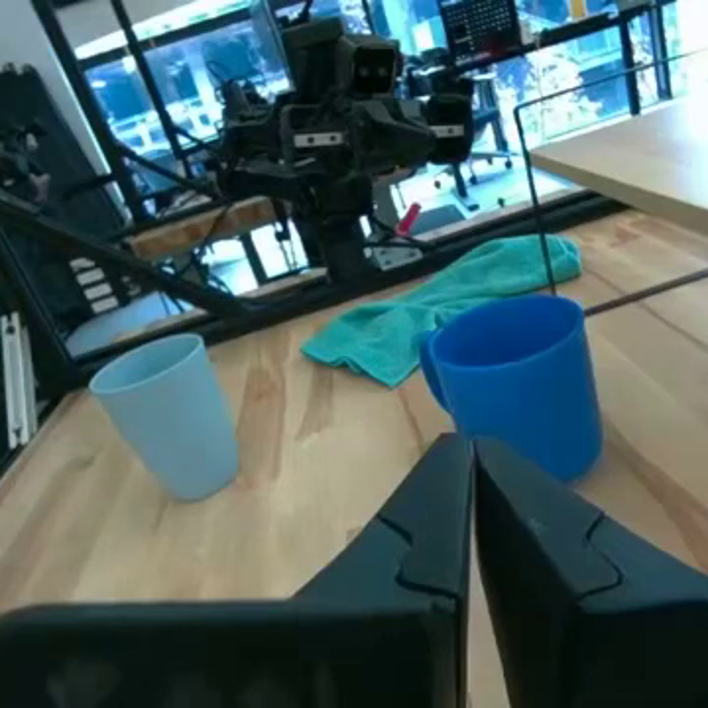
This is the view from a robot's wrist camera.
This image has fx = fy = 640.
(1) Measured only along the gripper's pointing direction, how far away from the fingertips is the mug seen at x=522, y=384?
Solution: 19.8 centimeters
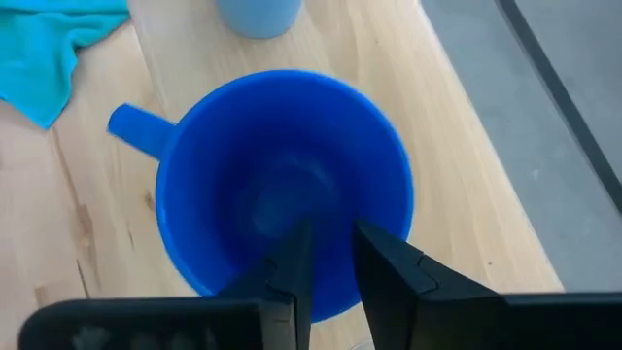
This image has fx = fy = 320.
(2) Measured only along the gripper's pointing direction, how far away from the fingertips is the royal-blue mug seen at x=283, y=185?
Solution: 4.6 centimeters
